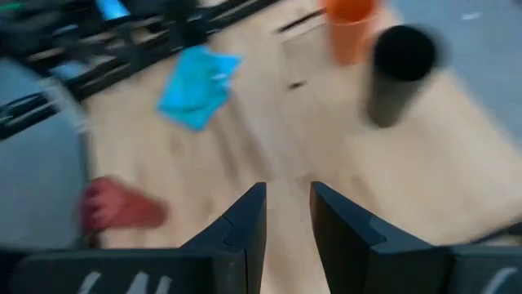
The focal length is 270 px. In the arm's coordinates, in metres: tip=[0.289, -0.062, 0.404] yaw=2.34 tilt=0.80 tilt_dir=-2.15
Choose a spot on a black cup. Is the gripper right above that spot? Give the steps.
Black cup: pixel (404, 51)
Where the gripper would land: (323, 247)
Gap right in the image ≈ 0.122 m
Gap up in the image ≈ 0.206 m
Image right, in the arm's axes = (cos(yaw), sin(yaw)) = (cos(2.34), sin(2.34)) = (-0.696, 0.718)
Image up, in the arm's axes = (-sin(yaw), cos(yaw)) = (-0.718, -0.696)
Move = gap right × image right + gap up × image up = 0.122 × (-0.696, 0.718) + 0.206 × (-0.718, -0.696) = (-0.233, -0.056) m
New position = tip + move = (0.289, -0.062) + (-0.233, -0.056) = (0.056, -0.118) m
Distance to move = √((-0.233)² + (-0.056)²) = 0.240 m
Lined up (within 0.02 m)? 0.240 ≥ 0.02, so no
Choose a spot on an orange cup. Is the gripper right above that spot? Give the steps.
Orange cup: pixel (351, 13)
Where the gripper would land: (323, 247)
Gap right in the image ≈ 0.076 m
Gap up in the image ≈ 0.320 m
Image right, in the arm's axes = (cos(yaw), sin(yaw)) = (cos(2.34), sin(2.34)) = (-0.696, 0.718)
Image up, in the arm's axes = (-sin(yaw), cos(yaw)) = (-0.718, -0.696)
Move = gap right × image right + gap up × image up = 0.076 × (-0.696, 0.718) + 0.320 × (-0.718, -0.696) = (-0.283, -0.168) m
New position = tip + move = (0.289, -0.062) + (-0.283, -0.168) = (0.006, -0.230) m
Distance to move = √((-0.283)² + (-0.168)²) = 0.329 m
Lined up (within 0.02 m)? 0.329 ≥ 0.02, so no
